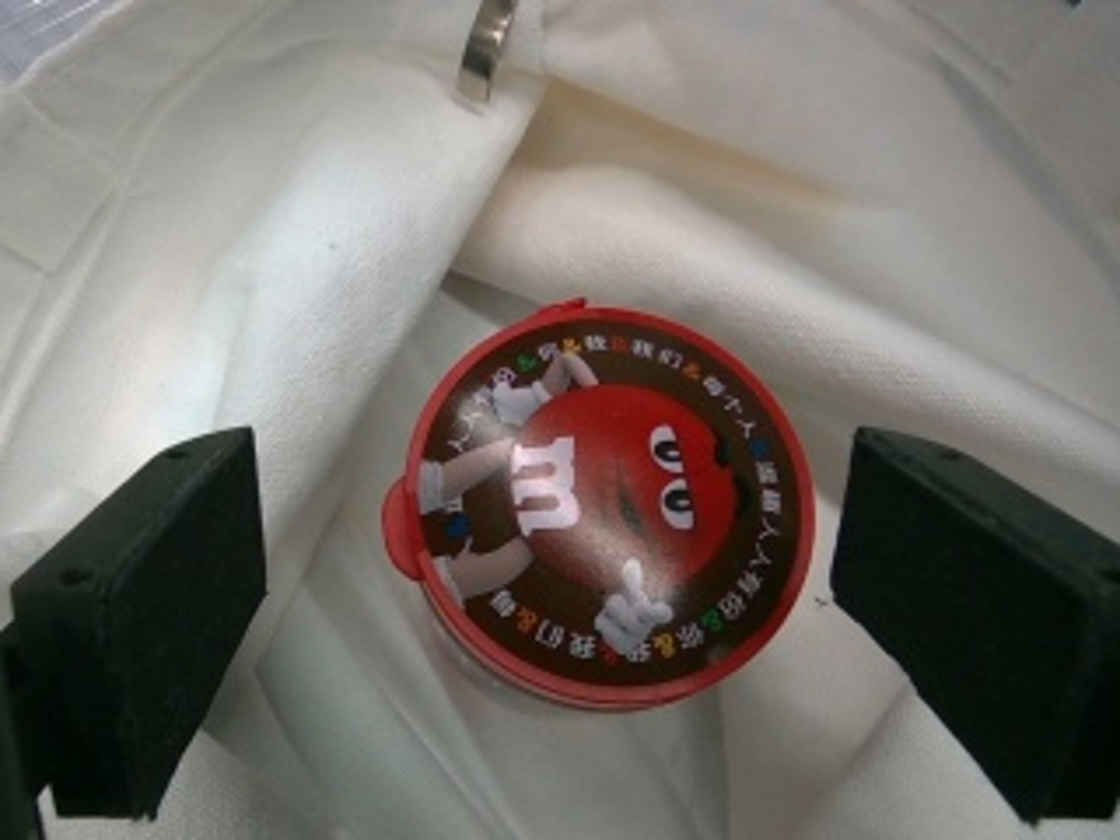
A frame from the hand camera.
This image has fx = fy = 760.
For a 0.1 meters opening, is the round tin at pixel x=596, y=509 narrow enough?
Yes

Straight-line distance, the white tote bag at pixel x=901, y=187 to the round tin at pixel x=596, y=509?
Roughly 0.114 meters

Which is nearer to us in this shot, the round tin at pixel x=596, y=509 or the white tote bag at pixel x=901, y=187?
The round tin

